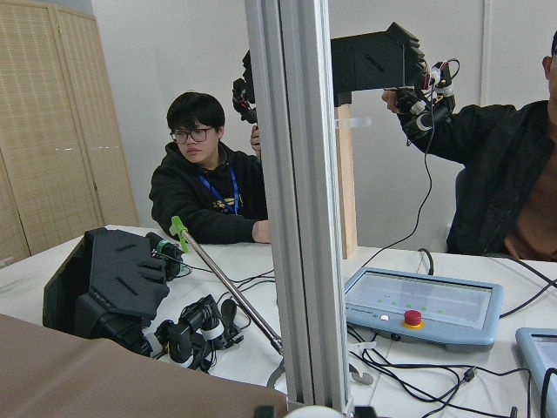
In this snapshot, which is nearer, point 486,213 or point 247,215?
point 486,213

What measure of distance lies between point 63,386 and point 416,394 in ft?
1.627

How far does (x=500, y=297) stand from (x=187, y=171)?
43.70 inches

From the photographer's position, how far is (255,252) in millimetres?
1192

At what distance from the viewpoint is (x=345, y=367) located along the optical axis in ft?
1.358

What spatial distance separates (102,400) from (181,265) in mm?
601

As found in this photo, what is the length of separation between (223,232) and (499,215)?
86.2 centimetres

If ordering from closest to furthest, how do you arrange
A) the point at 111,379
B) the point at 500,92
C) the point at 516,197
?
1. the point at 111,379
2. the point at 516,197
3. the point at 500,92

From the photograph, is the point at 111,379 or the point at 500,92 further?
the point at 500,92

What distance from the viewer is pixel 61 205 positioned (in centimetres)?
202.2

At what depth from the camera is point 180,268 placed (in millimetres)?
1095

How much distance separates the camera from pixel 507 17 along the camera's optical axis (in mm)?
1801

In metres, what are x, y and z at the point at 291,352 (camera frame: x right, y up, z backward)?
(0.013, -0.149, -0.416)

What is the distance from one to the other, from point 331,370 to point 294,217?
0.161 m

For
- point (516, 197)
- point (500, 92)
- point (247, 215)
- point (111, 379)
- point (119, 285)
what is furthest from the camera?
point (500, 92)

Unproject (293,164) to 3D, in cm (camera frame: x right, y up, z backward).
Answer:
(1.2, 3.8, -35.3)

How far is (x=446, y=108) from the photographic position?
1009 mm

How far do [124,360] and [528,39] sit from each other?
2.057 meters

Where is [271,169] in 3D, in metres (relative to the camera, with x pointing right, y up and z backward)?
(-0.007, 0.034, -0.363)

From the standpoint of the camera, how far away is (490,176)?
126.7 cm

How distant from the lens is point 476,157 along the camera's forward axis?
131.2 centimetres

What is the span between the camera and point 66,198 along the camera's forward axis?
204.4 centimetres
